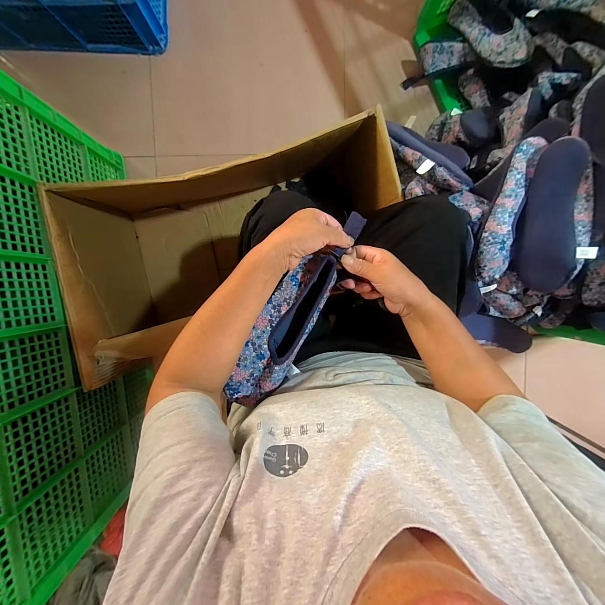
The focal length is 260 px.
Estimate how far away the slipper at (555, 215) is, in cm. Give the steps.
Opposite edges: (561, 138), (540, 292)
Real span parallel to the image plane: about 30.2 cm
Span in the image = sqrt((561 - 540)^2 + (292 - 138)^2) = 155 px
Distance = focal length * real span / span in the image = 260 * 30.2 / 155 = 50.7 cm
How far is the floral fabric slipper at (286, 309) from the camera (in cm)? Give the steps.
Opposite edges: (352, 212), (258, 403)
Real span parallel to the image plane: about 31.7 cm
Span in the image = sqrt((352 - 258)^2 + (403 - 212)^2) = 213 px
Distance = focal length * real span / span in the image = 260 * 31.7 / 213 = 38.7 cm
